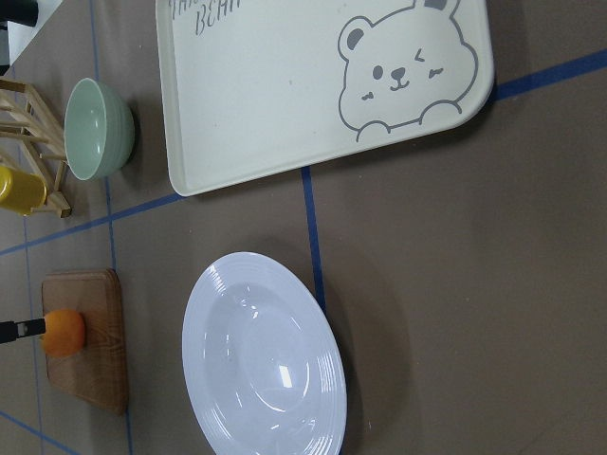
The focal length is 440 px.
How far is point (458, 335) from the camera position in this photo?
313 mm

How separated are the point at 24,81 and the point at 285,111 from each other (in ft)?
2.54

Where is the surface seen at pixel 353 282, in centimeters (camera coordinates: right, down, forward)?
(4.2, 4.9, 37.2)

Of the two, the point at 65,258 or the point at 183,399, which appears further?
the point at 65,258

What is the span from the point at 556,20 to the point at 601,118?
2.64 inches

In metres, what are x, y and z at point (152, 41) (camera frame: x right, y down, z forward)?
(-0.198, -0.242, 0.571)

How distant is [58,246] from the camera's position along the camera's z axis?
81.4 cm

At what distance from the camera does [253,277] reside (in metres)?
0.41

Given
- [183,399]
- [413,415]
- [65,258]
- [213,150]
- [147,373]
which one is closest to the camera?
[413,415]

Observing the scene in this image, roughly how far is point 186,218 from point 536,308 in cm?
39.2

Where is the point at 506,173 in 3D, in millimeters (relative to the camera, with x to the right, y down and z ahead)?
(134, -34, 288)

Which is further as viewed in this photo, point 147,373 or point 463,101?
point 147,373

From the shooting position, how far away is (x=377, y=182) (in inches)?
13.88

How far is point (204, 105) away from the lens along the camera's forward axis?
0.50 m

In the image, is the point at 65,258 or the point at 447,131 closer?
the point at 447,131

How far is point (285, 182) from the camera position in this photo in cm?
42.2

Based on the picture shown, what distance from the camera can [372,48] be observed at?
35.0 centimetres

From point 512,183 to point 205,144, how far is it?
334 millimetres

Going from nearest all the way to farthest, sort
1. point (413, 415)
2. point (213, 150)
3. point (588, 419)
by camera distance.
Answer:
point (588, 419) < point (413, 415) < point (213, 150)

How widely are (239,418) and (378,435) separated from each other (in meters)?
0.15

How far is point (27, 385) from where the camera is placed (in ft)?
3.15

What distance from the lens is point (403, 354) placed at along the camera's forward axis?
1.124 feet

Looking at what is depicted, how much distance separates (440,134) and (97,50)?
592mm
